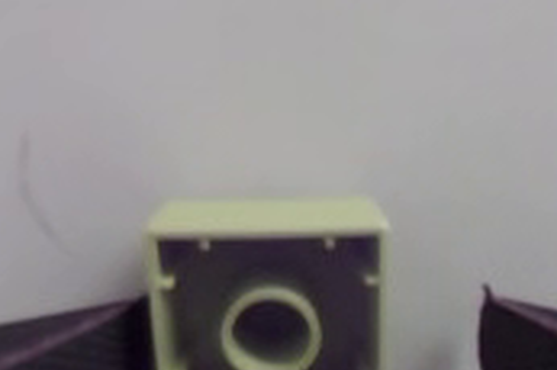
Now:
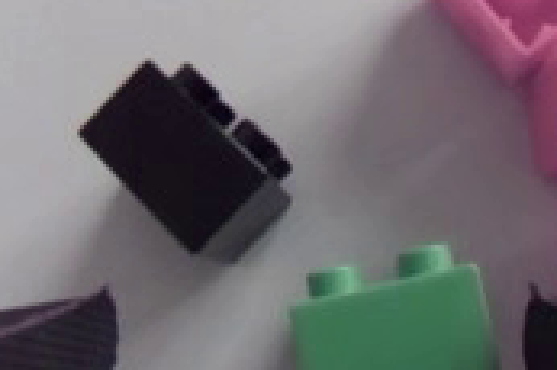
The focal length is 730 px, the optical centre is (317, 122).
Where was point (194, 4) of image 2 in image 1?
out of view
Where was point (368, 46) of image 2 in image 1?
out of view
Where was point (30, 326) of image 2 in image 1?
on the gripper
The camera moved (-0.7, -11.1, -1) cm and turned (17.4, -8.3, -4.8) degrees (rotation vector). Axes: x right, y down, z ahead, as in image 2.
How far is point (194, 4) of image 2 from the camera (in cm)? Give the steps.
In image 1: out of view, so can't triangulate
Estimated depth ≈ 16.4 cm
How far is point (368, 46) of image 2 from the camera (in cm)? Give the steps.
In image 1: out of view, so can't triangulate
Estimated depth ≈ 15.8 cm
